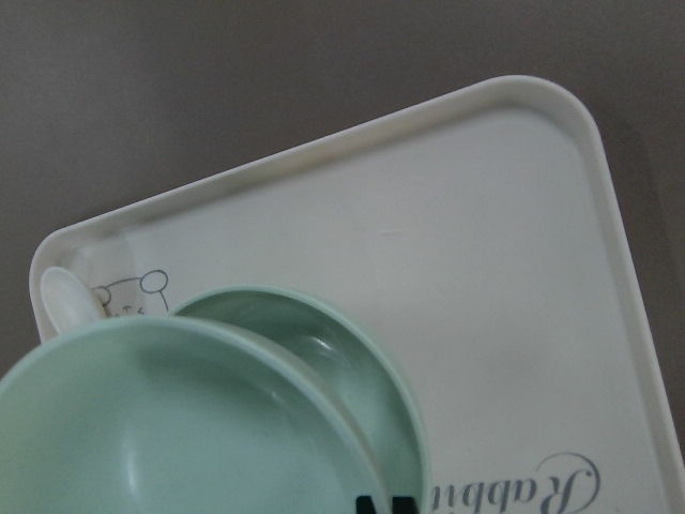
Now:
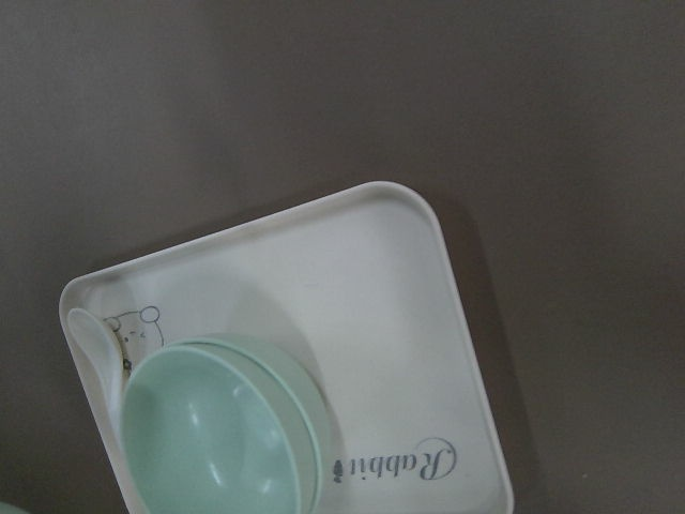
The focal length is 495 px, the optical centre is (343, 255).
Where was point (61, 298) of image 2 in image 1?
[35, 256]
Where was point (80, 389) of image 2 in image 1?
hidden
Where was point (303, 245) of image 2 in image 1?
[384, 177]
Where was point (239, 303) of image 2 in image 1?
[283, 262]
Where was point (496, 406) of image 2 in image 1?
[666, 404]
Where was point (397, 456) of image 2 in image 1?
[506, 482]
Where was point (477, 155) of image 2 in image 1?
[654, 39]
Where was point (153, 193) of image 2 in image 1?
[174, 115]
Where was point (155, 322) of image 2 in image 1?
[161, 293]
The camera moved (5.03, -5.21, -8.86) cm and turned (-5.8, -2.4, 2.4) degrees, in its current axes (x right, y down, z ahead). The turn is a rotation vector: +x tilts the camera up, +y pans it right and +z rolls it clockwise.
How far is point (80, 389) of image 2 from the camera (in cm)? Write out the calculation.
Same point in image 1: hidden, so can't triangulate
Depth ≈ 40.6 cm
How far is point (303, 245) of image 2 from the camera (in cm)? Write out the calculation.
Same point in image 1: (384, 177)
Lens distortion: small
Corrected for the turn = (384, 177) rotated by (5.8, 2.4, -2.4) degrees = (402, 122)
Disparity in y = 122 - 245 = -123 px
Pixels from centre = 122 - 255 = -133 px
Depth = (focal length * move down - pixels from centre * move ahead) / disparity = (495 * (-5.21) - (-133) * (-8.86)) / (-123) = (-2578.95 - 1178.38) / (-123) = -3757.33 / (-123) = 30.5 cm
